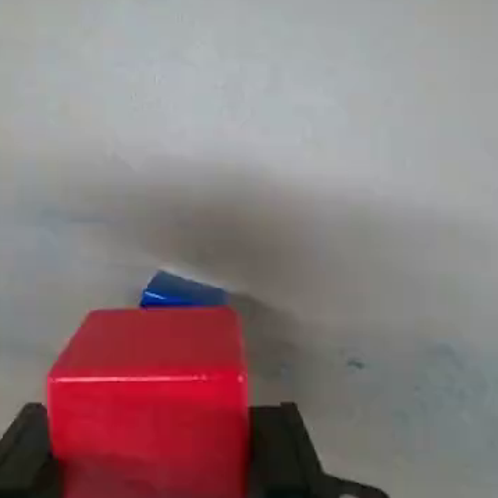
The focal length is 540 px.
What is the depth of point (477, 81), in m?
0.21
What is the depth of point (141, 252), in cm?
23.2
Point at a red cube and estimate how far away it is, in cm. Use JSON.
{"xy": [146, 387], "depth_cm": 11.5}
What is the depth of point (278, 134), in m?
0.22
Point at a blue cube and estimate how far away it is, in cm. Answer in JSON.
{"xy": [169, 290], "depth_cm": 21.4}
